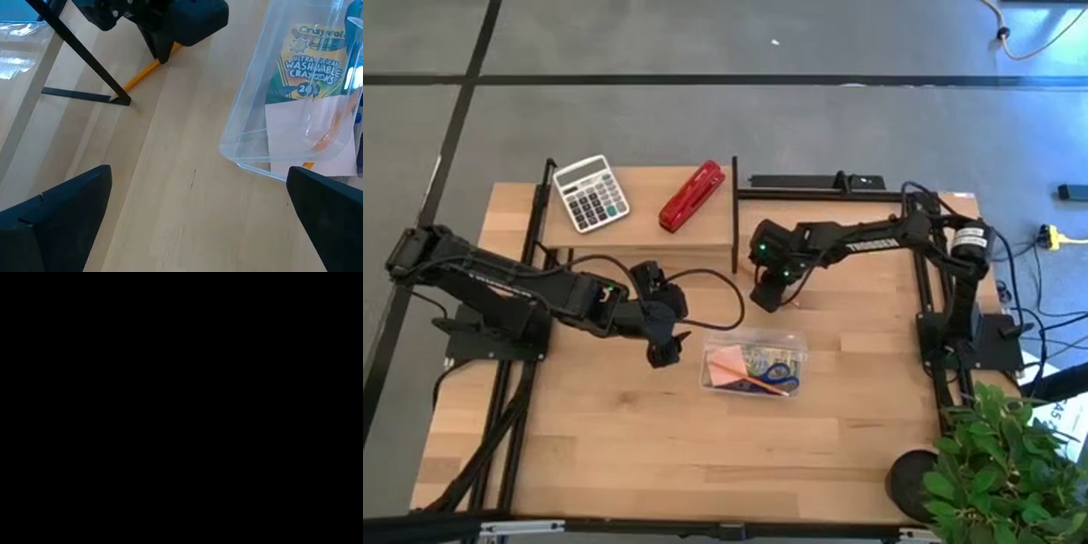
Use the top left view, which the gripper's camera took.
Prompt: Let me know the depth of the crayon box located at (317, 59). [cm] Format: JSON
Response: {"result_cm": 26.5}

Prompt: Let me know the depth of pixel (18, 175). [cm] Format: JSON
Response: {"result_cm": 34.0}

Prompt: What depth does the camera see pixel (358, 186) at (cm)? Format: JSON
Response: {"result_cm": 24.4}

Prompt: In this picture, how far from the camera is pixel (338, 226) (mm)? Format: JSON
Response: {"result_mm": 78}

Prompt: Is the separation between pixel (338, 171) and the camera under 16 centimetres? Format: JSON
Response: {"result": false}

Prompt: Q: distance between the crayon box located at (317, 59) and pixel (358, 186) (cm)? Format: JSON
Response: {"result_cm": 13.7}

